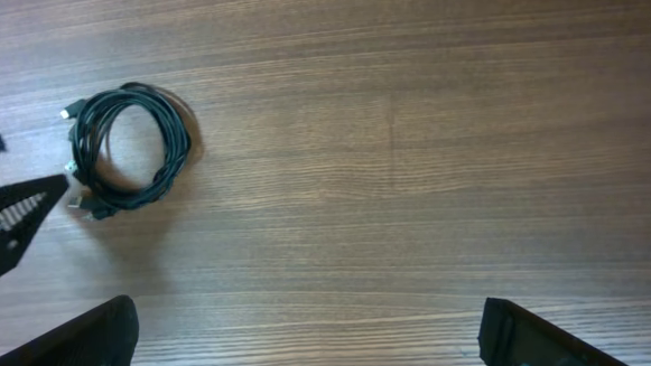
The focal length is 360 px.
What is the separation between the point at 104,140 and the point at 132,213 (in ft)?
0.276

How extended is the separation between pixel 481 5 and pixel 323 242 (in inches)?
11.20

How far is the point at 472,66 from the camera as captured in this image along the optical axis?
1.190ft

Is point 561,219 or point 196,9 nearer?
point 561,219

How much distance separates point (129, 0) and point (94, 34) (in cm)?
5.3

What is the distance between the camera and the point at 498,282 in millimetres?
355

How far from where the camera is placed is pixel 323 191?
14.42 inches

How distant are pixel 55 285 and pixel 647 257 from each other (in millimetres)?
595

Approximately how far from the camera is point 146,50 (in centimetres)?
38.0

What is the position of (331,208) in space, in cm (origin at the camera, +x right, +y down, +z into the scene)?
(0.5, 2.6, 36.5)

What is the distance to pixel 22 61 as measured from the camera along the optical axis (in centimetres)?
38.6

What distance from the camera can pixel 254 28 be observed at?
0.374 meters

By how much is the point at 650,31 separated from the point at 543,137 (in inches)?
5.55

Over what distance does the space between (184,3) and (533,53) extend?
1.183 feet

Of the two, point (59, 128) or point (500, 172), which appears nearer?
point (500, 172)

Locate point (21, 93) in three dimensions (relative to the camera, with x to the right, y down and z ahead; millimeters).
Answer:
(-334, -99, 385)

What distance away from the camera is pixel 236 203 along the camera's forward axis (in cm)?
37.0

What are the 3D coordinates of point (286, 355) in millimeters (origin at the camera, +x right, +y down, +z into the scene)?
(-40, 174, 363)

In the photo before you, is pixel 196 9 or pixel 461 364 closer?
pixel 461 364

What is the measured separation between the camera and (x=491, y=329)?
9.6cm

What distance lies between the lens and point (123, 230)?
0.375 m
